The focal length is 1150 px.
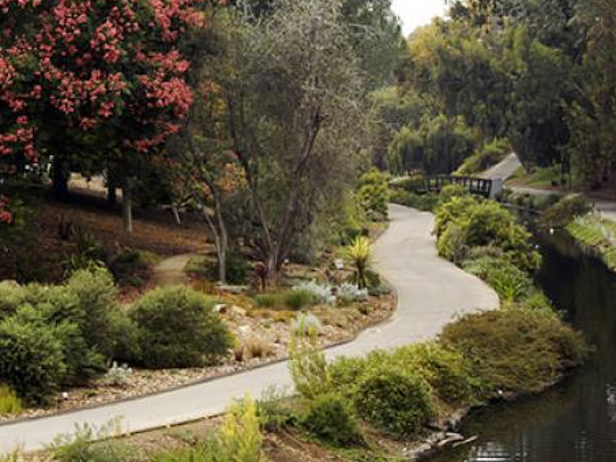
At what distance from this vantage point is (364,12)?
6331cm

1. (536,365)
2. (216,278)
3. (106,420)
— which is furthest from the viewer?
(216,278)

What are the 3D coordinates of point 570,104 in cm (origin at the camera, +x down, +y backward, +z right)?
(-826, -7460, 1709)

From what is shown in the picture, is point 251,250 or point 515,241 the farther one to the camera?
point 515,241

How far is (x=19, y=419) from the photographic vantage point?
16.3 m

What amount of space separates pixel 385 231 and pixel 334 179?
24032 mm

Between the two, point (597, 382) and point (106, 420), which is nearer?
point (106, 420)

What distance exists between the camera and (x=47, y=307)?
61.6 ft

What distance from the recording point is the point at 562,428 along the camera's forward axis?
67.8 feet

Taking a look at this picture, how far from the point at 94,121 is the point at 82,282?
30.1 feet

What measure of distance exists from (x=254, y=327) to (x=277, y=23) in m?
10.2

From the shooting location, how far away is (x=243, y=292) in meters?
29.7

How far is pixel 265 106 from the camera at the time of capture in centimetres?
3067

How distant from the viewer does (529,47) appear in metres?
77.4

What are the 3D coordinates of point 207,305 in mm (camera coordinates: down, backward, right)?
(1392, -21305, -1860)

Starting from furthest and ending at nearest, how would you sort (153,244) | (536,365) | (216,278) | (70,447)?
(153,244) > (216,278) > (536,365) > (70,447)

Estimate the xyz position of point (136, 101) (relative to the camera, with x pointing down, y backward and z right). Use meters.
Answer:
(-3.30, -29.33, -4.36)

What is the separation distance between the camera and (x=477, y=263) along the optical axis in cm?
3883

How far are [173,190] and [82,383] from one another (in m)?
16.7

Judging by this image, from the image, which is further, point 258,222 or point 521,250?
point 521,250

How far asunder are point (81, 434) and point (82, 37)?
15.6 m

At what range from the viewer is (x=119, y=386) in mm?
18992

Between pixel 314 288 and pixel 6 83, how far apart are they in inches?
351
